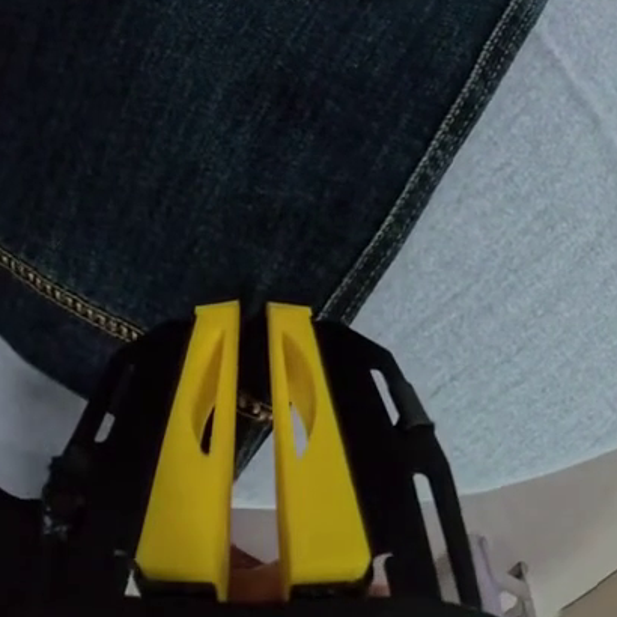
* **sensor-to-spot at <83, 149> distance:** 14 centimetres
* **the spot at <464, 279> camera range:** 16 centimetres
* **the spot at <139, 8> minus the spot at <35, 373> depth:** -5 centimetres
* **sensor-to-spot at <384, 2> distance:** 13 centimetres
